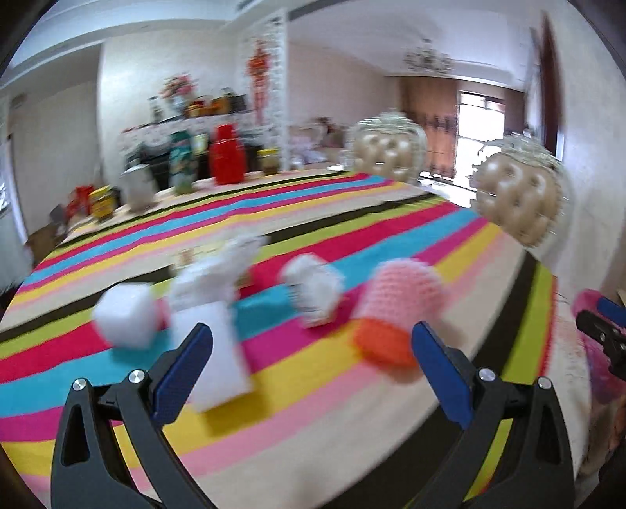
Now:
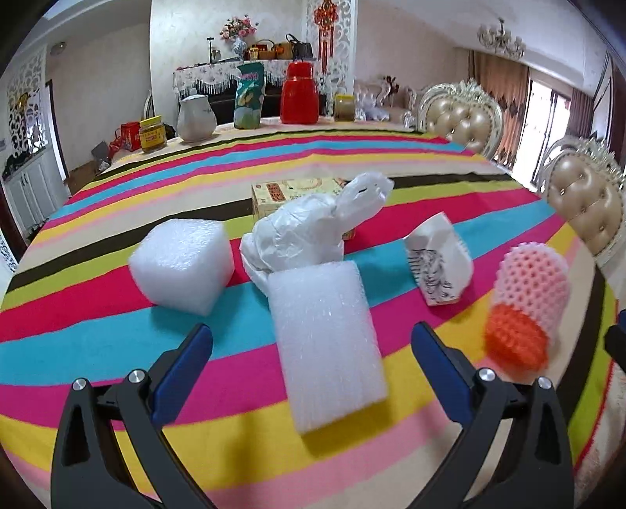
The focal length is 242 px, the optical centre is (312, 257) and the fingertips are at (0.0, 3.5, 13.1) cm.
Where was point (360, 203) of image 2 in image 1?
[235, 260]
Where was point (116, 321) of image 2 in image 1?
[86, 361]
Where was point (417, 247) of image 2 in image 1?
[290, 283]
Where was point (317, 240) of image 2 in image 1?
[203, 291]
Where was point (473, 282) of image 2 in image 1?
[355, 302]
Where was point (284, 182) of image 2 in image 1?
[195, 249]
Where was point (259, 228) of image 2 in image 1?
[172, 286]
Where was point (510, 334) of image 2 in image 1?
[374, 341]
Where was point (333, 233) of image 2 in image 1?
[216, 284]
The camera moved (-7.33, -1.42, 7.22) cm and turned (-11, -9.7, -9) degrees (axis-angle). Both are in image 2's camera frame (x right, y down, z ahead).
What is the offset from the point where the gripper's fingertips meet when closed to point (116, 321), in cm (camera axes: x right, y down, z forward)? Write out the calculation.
Match in image 1: (86, 361)
Lens distortion: too large to triangulate
Depth by eye ≈ 16.4 cm
Right of the camera ≈ -18.3 cm
Down from the camera ≈ 5.9 cm
From the fingertips = (right, down, depth) - fingertips = (-18.3, 5.9, 16.4) - (0.0, 3.5, 13.1) = (-18.3, 2.4, 3.3) cm
If I closed now, would that point be between the fingertips? no
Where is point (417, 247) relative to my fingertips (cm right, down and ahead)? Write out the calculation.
Match in image 1: (290, 283)
Lens distortion: too large to triangulate
Depth by eye ≈ 20.3 cm
Right of the camera ≈ 9.4 cm
Down from the camera ≈ -1.0 cm
From the fingertips = (right, down, depth) - fingertips = (9.4, -1.0, 20.3) - (0.0, 3.5, 13.1) = (9.4, -4.5, 7.2) cm
If I closed now, would that point be between the fingertips? no
